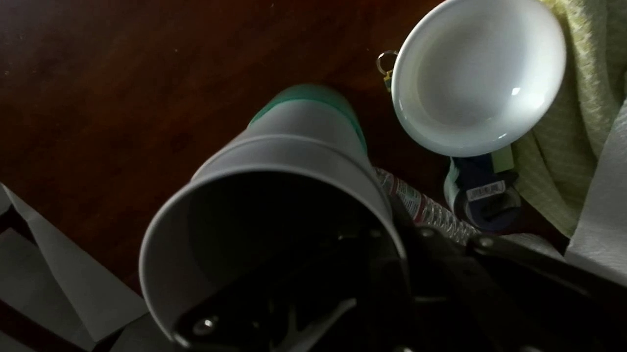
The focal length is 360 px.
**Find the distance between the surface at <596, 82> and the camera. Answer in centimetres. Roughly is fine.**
29 centimetres or so.

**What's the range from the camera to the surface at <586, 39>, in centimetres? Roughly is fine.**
About 27 centimetres.

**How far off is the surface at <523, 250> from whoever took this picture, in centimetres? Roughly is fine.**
12 centimetres or so.

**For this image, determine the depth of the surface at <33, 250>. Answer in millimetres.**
Roughly 864 millimetres.

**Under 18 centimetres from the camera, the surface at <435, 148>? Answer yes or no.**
no

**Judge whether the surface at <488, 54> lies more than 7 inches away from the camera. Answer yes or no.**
yes

